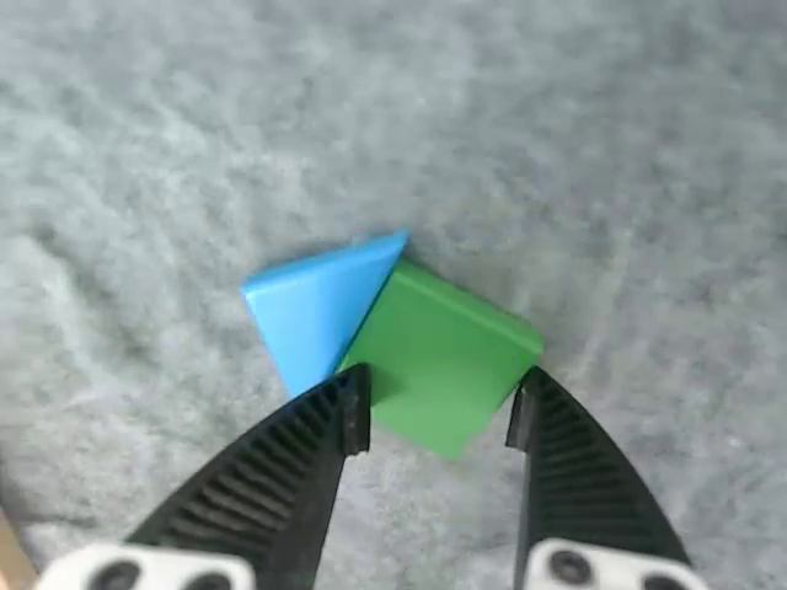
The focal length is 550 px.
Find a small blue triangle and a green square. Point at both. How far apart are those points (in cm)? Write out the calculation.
Small blue triangle: at (310, 304), depth ≈ 11.3 cm
Green square: at (446, 355), depth ≈ 11.4 cm
Gap across the image ≈ 3.0 cm
Depth gap = 11.4 − 11.3 = 0.1 cm
Straight-line distance = √(gap across the image² + depth gap²) = √(3.0² + 0.1²) = 3.0 cm
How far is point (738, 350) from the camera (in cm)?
12.4
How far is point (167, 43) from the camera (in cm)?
10.1
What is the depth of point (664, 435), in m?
0.133
